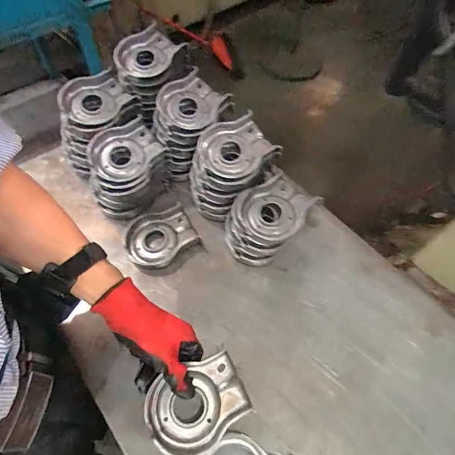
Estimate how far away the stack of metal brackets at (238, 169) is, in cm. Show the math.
Edges: (259, 128), (194, 204)
Actual size ≈ 18.1 cm
Size in the image = √((259 - 194)² + (204 - 128)²) = 100 px
Focal length ≈ 330 px
Depth = focal length × actual size / size in the image = 330 × 18.1 / 100 = 59.7 cm
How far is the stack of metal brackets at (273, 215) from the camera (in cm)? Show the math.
Edges: (292, 182), (234, 258)
Actual size ≈ 16.6 cm
Size in the image = √((292 - 234)² + (258 - 182)²) = 96 px
Depth = focal length × actual size / size in the image = 330 × 16.6 / 96 = 57.1 cm
